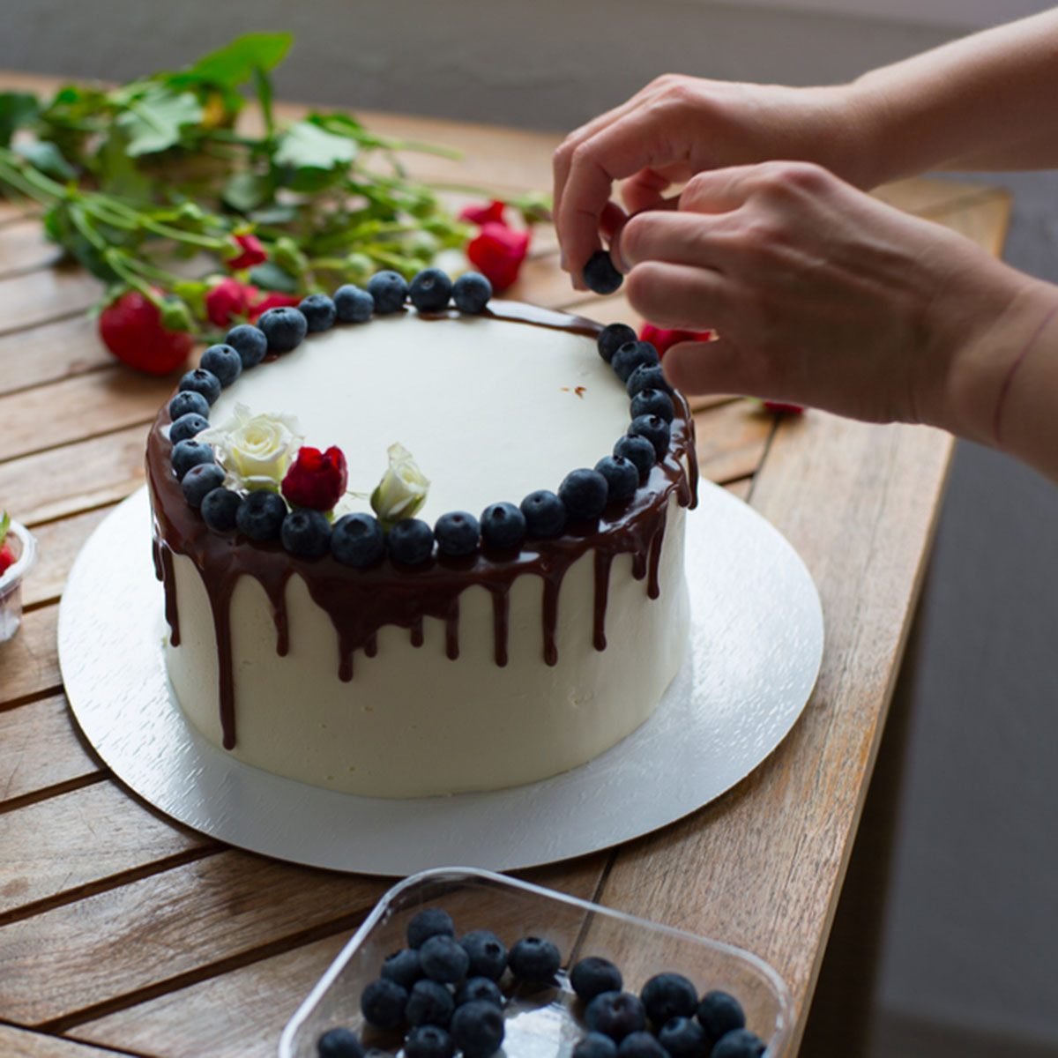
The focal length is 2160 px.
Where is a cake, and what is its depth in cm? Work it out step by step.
Position in the image: (439, 608)
Edges: (160, 575), (693, 498)
Size in the image = sqrt((693 - 160)**2 + (575 - 498)**2) = 539 px
Actual size ~ 17.2 cm
Distance = focal length * actual size / size in the image = 2160 * 17.2 / 539 = 68.9 cm
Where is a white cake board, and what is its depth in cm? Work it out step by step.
Position in the image: (492, 826)
Edges: (85, 731), (804, 699)
Size in the image = sqrt((804 - 85)**2 + (731 - 699)**2) = 720 px
Actual size ~ 23.9 cm
Distance = focal length * actual size / size in the image = 2160 * 23.9 / 720 = 71.7 cm
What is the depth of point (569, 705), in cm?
69.5
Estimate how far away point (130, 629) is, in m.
0.76
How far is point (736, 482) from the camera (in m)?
0.85
